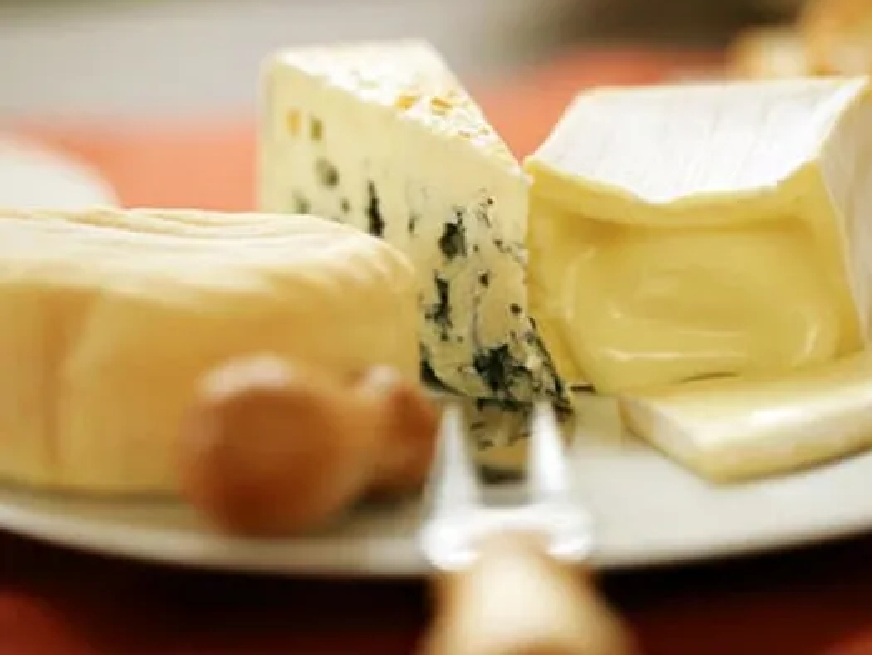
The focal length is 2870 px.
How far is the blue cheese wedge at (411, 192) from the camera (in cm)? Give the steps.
Edge pixels: (292, 49), (565, 413)
Real size ~ 7.8 cm
Size in the image = sqrt((565 - 292)**2 + (413 - 49)**2) = 455 px
Depth = focal length * real size / size in the image = 2870 * 7.8 / 455 = 49.2 cm
